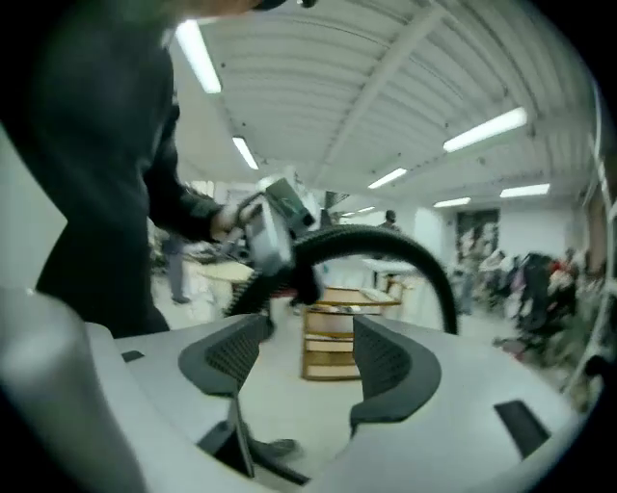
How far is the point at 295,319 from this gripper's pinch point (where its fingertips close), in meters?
1.935

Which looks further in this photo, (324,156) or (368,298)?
(324,156)

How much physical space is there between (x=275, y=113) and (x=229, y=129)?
914 mm

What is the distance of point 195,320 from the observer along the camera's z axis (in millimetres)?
1432

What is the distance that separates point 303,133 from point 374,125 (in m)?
1.261

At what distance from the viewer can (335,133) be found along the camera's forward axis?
7.293ft

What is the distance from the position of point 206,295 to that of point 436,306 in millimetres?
4028

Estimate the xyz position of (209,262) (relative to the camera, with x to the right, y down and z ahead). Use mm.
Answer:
(-902, 168, 1227)

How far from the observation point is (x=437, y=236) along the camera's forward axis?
4.244 meters

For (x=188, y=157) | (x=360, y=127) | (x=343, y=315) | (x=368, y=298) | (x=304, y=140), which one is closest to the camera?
(x=368, y=298)

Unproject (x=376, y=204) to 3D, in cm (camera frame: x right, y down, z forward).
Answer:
(296.9, -168.3, 568.3)

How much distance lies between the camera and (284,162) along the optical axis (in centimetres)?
348.1

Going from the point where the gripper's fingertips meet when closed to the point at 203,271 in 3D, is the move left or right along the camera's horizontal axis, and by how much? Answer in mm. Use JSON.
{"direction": "left", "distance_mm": 815}

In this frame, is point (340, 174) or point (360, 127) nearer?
point (360, 127)

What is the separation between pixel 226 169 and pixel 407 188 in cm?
580.3

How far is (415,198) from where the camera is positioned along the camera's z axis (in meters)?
4.217

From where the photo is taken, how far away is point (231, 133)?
86.06 inches

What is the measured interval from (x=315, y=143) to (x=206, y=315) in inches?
136.97

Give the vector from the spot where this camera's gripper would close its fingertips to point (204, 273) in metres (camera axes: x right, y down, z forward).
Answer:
(-0.764, 0.172, 0.872)

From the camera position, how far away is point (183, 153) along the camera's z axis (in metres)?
2.797

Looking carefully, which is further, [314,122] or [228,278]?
[314,122]

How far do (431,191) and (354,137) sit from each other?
3.577 m

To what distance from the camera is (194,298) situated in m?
1.940

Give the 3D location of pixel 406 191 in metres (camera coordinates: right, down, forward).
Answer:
(3.440, -1.832, 4.266)

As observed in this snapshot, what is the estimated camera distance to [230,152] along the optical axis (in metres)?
3.043

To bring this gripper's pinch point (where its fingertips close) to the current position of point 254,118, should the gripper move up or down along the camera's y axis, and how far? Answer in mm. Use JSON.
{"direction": "up", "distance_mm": 2184}

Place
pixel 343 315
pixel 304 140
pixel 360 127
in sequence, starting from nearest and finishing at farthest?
pixel 343 315, pixel 360 127, pixel 304 140
